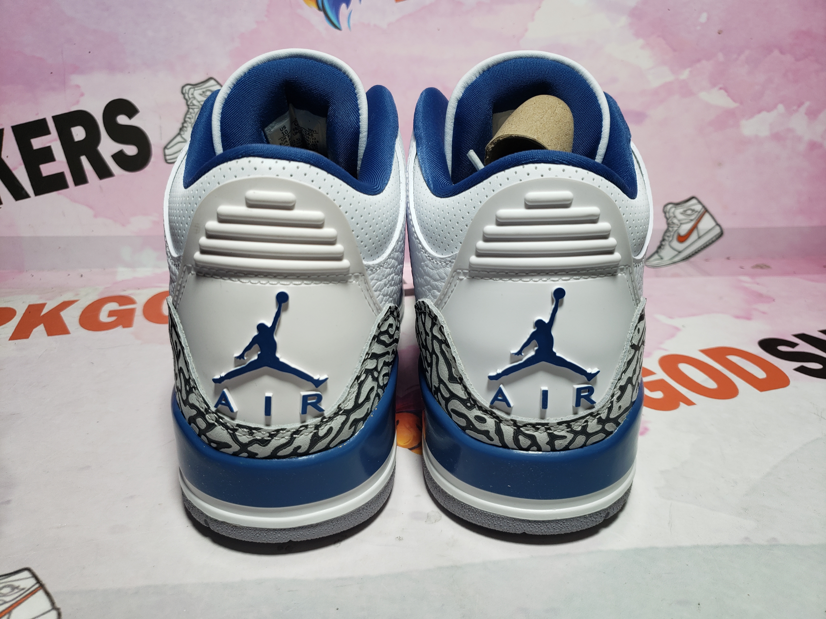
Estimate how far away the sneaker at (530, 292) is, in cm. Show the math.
Opposite edges: (530, 50), (530, 534)
Real size across the view ~ 25.8 cm
Apparent size = 534 - 50 = 484 px
Focal length ~ 620 px
Depth = focal length * real size / apparent size = 620 * 25.8 / 484 = 33.0 cm
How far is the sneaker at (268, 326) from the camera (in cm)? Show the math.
Opposite edges: (283, 50), (283, 540)
Real size across the view ~ 25.9 cm
Apparent size = 540 - 50 = 490 px
Depth = focal length * real size / apparent size = 620 * 25.9 / 490 = 32.8 cm
